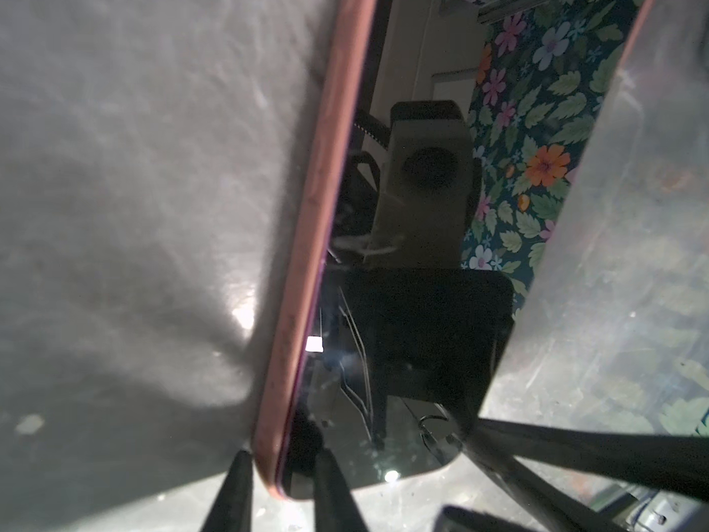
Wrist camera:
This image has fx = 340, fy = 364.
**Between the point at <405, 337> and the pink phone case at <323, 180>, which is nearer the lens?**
The pink phone case at <323, 180>

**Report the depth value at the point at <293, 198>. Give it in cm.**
7.4cm

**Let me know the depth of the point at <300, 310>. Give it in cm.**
7.9cm

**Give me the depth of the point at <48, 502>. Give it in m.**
0.063m

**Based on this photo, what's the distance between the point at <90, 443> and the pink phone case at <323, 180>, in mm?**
75mm

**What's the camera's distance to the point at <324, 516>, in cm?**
7.2cm

